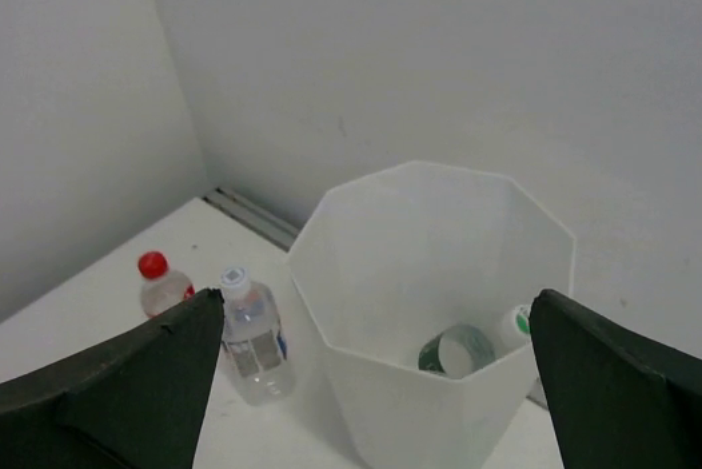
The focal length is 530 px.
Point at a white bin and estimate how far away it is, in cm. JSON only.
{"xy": [417, 249], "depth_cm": 52.5}
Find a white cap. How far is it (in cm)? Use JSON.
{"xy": [235, 282], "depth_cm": 50.2}
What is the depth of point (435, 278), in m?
0.547
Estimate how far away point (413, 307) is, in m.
0.573
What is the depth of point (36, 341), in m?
0.693
